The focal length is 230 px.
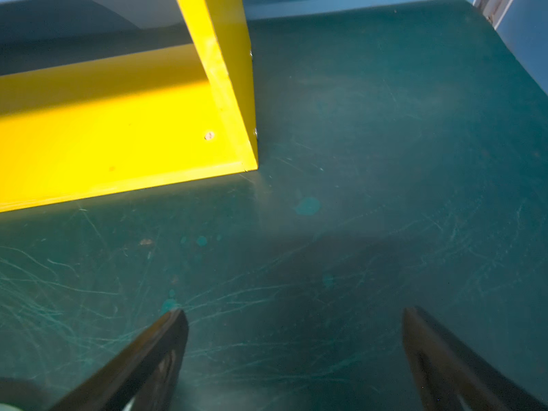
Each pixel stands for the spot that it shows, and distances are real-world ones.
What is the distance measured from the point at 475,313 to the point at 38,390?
0.273 m

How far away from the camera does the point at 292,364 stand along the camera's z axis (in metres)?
0.144

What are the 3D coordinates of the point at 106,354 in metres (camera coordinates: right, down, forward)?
(-0.106, 0.088, 0.160)

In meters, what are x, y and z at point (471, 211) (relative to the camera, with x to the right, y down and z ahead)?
(0.155, 0.004, 0.170)

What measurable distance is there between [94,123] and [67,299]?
168 millimetres

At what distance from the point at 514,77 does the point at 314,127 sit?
0.766 feet

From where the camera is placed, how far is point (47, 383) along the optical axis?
158 mm

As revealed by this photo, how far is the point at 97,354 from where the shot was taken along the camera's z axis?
0.529 ft

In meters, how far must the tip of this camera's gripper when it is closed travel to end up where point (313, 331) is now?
0.062

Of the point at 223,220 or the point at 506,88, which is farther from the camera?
the point at 506,88

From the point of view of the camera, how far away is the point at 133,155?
0.226 meters

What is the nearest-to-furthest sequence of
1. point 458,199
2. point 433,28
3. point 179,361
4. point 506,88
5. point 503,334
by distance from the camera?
point 179,361, point 503,334, point 458,199, point 506,88, point 433,28

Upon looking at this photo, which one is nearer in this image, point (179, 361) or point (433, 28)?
point (179, 361)

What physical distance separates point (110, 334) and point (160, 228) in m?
0.072

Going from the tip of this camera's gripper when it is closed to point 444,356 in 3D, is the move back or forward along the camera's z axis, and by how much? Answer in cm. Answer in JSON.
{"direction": "back", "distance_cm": 3.0}

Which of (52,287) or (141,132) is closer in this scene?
(52,287)

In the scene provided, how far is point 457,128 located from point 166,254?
282 mm

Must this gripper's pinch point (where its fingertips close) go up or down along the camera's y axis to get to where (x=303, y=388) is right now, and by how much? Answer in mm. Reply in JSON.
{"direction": "down", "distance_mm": 53}

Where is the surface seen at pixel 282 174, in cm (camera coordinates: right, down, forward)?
(0.8, -2.6, 20.6)

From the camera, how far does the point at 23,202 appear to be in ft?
0.726

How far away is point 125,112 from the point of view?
0.842 ft

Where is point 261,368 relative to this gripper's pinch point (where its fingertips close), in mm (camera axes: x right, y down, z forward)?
(-15, 46, 47)

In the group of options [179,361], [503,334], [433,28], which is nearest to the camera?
[179,361]

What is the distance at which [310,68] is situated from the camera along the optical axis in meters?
0.271

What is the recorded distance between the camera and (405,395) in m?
0.129

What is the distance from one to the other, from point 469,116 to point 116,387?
0.307m

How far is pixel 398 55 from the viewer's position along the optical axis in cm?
26.5
